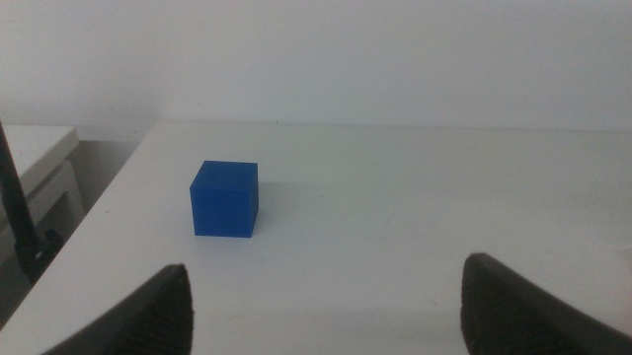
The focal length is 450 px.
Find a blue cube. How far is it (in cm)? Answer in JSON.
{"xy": [224, 186], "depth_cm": 38.5}
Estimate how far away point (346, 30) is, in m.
0.588
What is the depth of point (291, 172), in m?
0.529
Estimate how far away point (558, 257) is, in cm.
39.6
